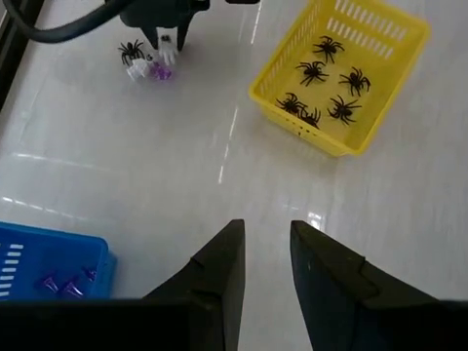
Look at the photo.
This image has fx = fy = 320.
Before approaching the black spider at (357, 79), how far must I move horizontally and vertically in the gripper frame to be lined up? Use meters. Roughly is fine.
0.11 m right, then 0.04 m up
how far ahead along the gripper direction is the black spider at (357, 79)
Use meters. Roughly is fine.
about 0.26 m
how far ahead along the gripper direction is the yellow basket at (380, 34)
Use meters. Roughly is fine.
about 0.25 m
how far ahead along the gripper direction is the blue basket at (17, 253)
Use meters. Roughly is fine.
about 0.15 m
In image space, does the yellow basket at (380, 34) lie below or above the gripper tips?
above
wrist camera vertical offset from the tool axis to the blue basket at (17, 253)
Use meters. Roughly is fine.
0.11 m down
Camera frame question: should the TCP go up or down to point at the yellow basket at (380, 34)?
up
